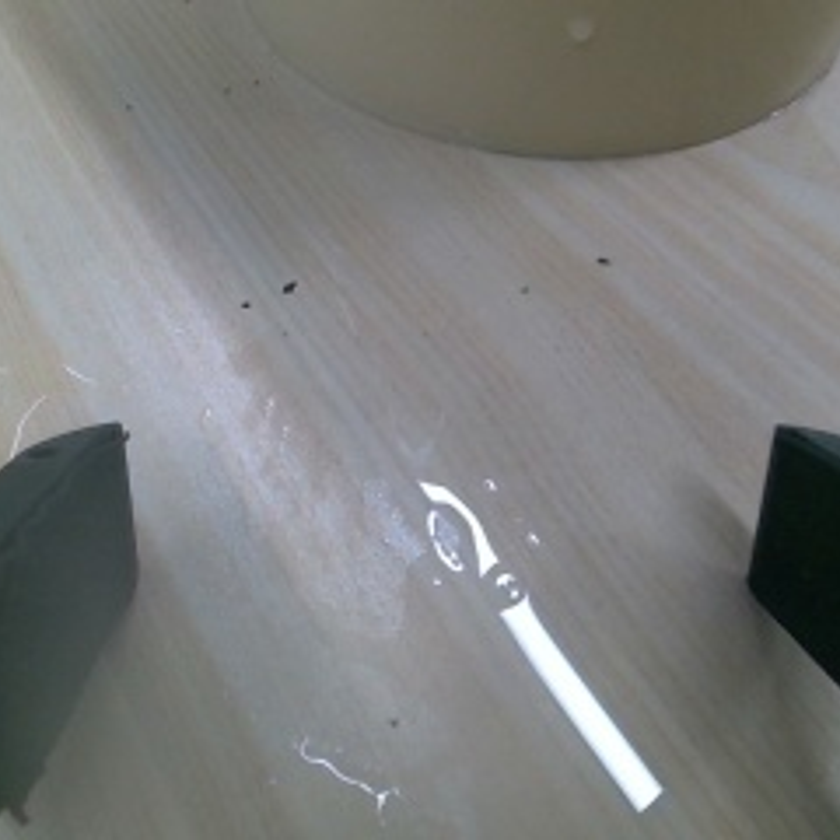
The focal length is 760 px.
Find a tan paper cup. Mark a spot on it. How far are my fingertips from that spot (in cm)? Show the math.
Where the fingertips would meet: at (436, 463), depth ≈ 11.2 cm
Tan paper cup: at (530, 78), depth ≈ 12.4 cm
Ahead = object depth − fingertip depth = 12.4 − 11.2 = 1.2 cm
Right of the fingertips ≈ 1.6 cm
Down from the fingertips ≈ -6.2 cm
Straight-line distance = √(ahead² + right² + down²) = √(1.2² + 1.6² + (-6.2)²) = 6.5 cm
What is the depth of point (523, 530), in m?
0.104
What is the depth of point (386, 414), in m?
0.113
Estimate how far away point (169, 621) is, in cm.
9.8
